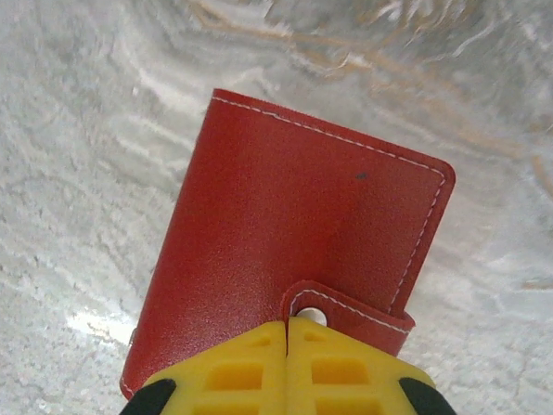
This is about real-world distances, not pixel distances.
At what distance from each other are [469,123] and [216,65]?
0.10m

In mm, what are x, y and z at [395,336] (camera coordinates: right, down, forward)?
(33, 35, 99)

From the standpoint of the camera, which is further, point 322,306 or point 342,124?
point 342,124

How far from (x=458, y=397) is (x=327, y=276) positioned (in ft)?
0.30

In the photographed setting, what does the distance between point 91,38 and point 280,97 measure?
0.244 feet

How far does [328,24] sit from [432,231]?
8.7 cm

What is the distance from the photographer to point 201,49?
0.14 metres

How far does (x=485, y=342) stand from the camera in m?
0.14

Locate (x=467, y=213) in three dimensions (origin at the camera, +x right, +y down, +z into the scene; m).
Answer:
(0.074, 0.003, 0.139)

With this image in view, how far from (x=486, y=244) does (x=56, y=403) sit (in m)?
0.18

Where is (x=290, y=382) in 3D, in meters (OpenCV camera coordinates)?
(0.003, 0.030, 0.063)

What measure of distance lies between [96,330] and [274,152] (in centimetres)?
10.2

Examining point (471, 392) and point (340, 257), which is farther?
point (471, 392)

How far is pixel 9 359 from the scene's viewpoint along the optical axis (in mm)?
143

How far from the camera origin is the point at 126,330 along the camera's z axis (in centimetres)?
14.2

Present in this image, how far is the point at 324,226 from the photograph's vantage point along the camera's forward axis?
0.10 m

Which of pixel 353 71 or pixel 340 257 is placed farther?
pixel 353 71

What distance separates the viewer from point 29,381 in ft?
0.47

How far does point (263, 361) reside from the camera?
0.07m

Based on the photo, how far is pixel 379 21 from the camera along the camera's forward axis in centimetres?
13.4

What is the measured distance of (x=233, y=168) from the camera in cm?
10.5
